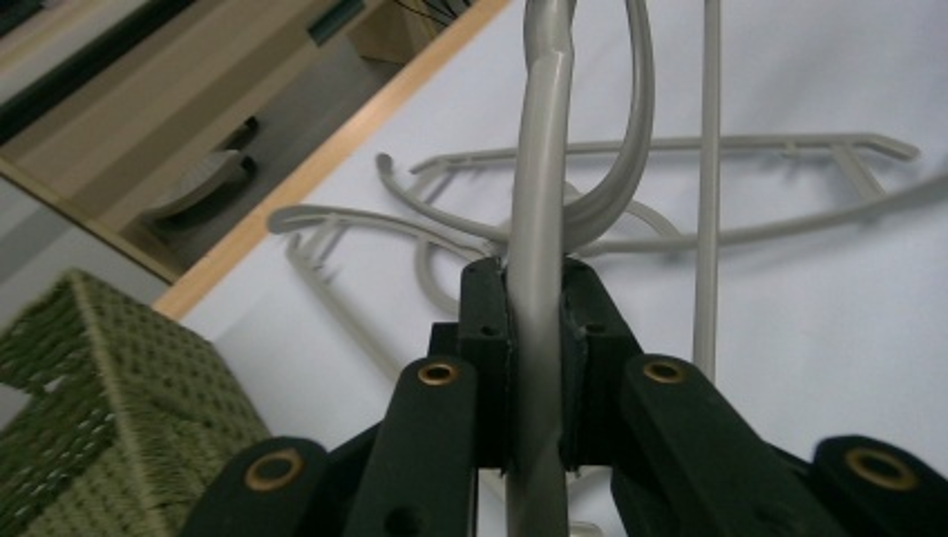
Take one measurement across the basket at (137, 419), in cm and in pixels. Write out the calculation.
Physical size ~ 15.5 cm
Edge pixels: (27, 403), (249, 403)
Size in the image = 249 - 27 = 222 px
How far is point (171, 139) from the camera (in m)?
1.28
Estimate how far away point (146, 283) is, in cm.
134.1
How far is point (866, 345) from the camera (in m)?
0.23
